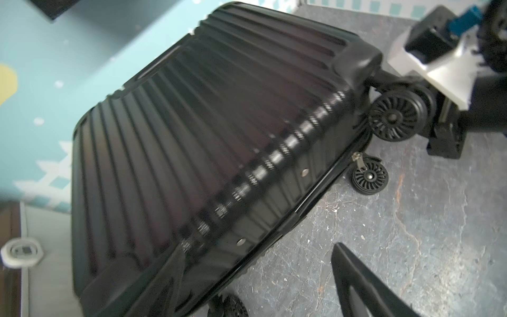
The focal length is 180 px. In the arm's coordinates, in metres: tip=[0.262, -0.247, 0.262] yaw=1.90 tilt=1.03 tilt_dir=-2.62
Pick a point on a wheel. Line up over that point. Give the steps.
Wheel: pixel (398, 110)
Where the gripper would land: (300, 261)
Gap right in the image ≈ 0.132 m
Gap up in the image ≈ 0.122 m
Image right, in the arm's axes = (cos(yaw), sin(yaw)) = (cos(1.90), sin(1.90)) = (-0.323, 0.946)
Image up, in the arm's axes = (-sin(yaw), cos(yaw)) = (-0.946, -0.323)
Move = gap right · image right + gap up · image up = 0.132 · (-0.323, 0.946) + 0.122 · (-0.946, -0.323) = (-0.158, 0.085) m
Goal = tip + move = (0.262, -0.247) + (-0.158, 0.085) = (0.104, -0.162) m
Distance to move = √((-0.158)² + 0.085²) = 0.179 m
Lined up before moving (within 0.02 m)? 0.179 ≥ 0.02, so no
